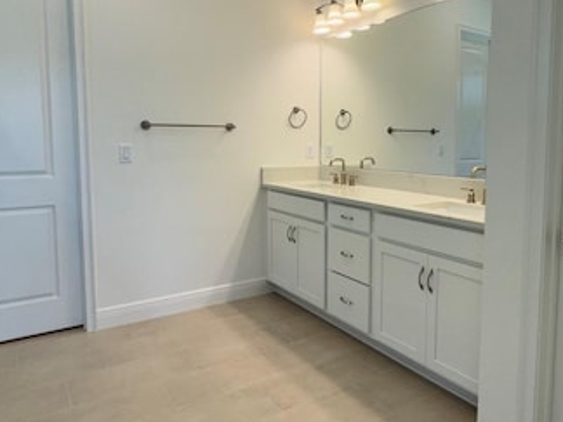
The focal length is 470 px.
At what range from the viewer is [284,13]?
3280 millimetres

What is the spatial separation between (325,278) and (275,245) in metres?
0.64

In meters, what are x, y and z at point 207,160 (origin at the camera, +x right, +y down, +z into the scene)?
(-0.47, -0.35, 3.18)

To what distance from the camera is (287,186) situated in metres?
3.13

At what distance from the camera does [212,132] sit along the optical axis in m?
3.17

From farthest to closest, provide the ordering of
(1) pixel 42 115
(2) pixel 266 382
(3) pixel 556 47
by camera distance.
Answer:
1. (1) pixel 42 115
2. (2) pixel 266 382
3. (3) pixel 556 47

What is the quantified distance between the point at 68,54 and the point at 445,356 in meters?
2.57

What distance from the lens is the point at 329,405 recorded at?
6.89 feet

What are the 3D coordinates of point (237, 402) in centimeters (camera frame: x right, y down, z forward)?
(-18, 84, 217)

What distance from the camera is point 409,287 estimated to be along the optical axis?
2.14 meters

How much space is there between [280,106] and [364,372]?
1915 mm

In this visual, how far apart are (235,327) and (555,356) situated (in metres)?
1.92

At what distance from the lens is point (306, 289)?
2.97m

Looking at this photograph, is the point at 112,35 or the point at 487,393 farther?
the point at 112,35

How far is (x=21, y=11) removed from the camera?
264cm

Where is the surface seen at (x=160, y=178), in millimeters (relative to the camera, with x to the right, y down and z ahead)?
(-741, -220, 3059)

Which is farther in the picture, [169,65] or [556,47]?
[169,65]

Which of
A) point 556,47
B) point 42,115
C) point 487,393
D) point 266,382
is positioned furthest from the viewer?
point 42,115

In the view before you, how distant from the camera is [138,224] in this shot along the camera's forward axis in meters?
3.02

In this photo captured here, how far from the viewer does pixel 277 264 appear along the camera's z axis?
130 inches

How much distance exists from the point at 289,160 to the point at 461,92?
4.67 ft

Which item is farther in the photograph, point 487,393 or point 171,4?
point 171,4

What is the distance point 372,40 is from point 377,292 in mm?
1715
